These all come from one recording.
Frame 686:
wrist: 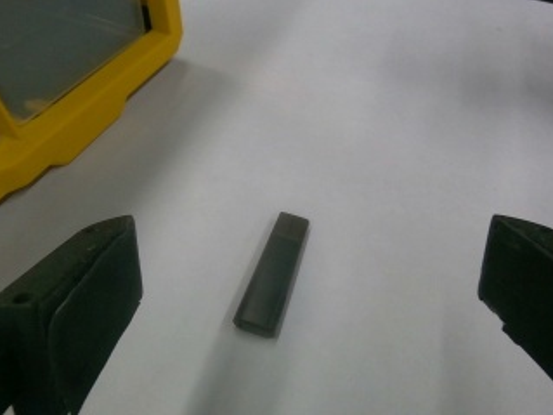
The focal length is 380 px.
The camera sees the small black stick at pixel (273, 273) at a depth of 17.1 centimetres.
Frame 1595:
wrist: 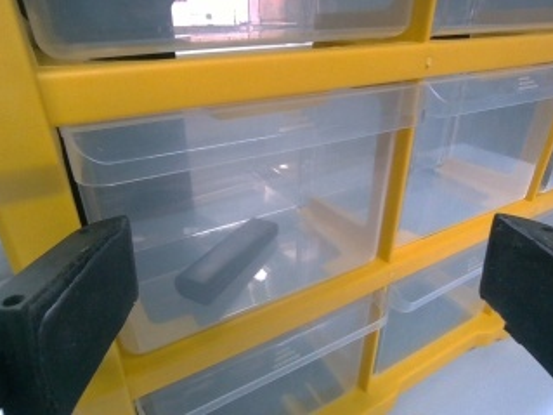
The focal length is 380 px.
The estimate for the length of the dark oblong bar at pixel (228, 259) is 4.0 centimetres.
